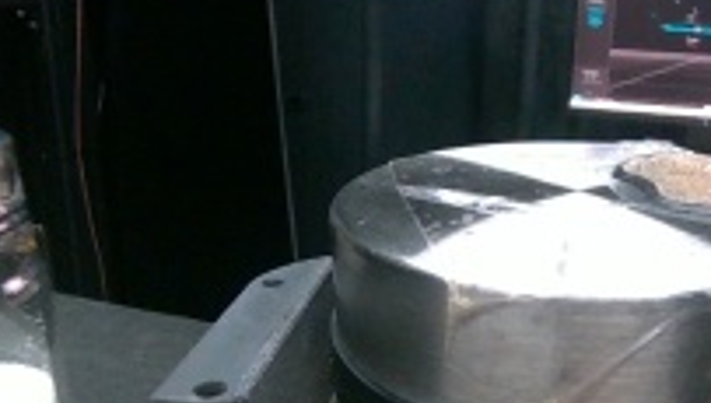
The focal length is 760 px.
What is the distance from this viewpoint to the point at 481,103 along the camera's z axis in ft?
7.178

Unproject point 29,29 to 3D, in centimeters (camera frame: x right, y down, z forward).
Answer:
(-55.1, -29.3, 146.7)

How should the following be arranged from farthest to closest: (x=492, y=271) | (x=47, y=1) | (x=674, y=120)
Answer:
(x=674, y=120) > (x=47, y=1) > (x=492, y=271)

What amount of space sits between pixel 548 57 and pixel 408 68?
510 millimetres

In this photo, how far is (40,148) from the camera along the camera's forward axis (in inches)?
59.60

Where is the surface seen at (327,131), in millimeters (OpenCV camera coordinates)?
(-53, -151, 1726)

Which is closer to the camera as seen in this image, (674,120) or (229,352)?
(229,352)

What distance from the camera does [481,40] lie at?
6.946 ft

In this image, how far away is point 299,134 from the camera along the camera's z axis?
1.757 metres

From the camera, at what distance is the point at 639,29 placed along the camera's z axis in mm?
1752

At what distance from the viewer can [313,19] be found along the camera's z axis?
5.513 ft

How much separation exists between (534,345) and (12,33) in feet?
5.090

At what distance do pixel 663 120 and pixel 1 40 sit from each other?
1.374 m

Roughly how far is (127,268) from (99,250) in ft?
0.197

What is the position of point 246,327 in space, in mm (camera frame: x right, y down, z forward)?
(-11, 13, 83)

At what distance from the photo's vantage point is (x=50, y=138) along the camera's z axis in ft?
4.897

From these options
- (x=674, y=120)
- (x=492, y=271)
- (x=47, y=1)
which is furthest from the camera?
(x=674, y=120)

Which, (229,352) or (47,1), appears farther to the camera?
(47,1)

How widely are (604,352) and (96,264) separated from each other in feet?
5.230

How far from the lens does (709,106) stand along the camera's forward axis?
170.9cm

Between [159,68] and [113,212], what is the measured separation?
29.6 cm

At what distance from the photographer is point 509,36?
2129mm
